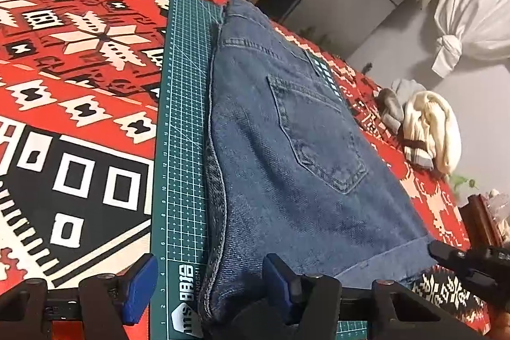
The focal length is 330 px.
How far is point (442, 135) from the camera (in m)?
0.479
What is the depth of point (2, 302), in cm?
7.6
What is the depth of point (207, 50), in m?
0.352
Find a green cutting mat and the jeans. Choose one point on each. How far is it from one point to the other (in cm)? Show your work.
Green cutting mat: at (184, 152), depth ≈ 25.3 cm
Jeans: at (300, 161), depth ≈ 27.6 cm
Difference across the image ≈ 9.8 cm
Depth difference = 27.6 − 25.3 = 2.3 cm
Straight-line distance = √(difference across the image² + depth difference²) = √(9.8² + 2.3²) = 10.1 cm
